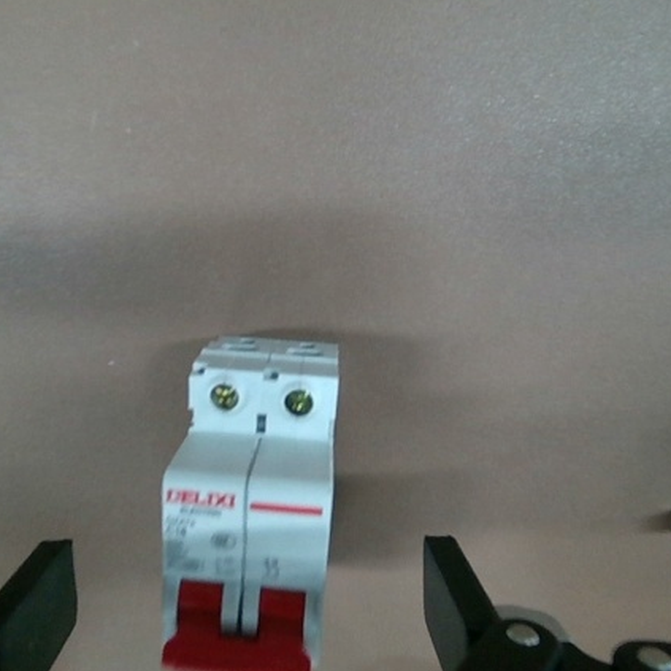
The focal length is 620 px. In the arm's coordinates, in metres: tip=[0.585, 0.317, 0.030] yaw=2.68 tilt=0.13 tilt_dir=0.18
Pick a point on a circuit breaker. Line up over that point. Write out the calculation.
Circuit breaker: pixel (251, 548)
Spot straight below the gripper: (248, 551)
Error right in the image ≈ 0.006 m
Error up in the image ≈ 0.020 m
Image right, in the arm's axes = (cos(yaw), sin(yaw)) = (cos(2.68), sin(2.68)) = (-0.895, 0.445)
Image up, in the arm's axes = (-sin(yaw), cos(yaw)) = (-0.445, -0.895)
Move = error right × image right + error up × image up = 0.006 × (-0.895, 0.445) + 0.020 × (-0.445, -0.895) = (-0.014, -0.015) m
New position = tip + move = (0.585, 0.317) + (-0.014, -0.015) = (0.571, 0.302) m
Distance to move = √((-0.014)² + (-0.015)²) = 0.021 m
Lined up to begin with (within 0.02 m)? 0.021 ≥ 0.02, so no
